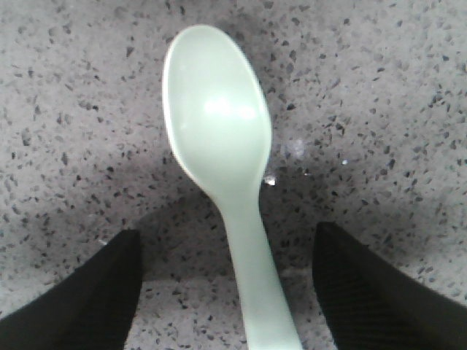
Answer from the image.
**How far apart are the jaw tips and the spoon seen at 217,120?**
0.044 meters

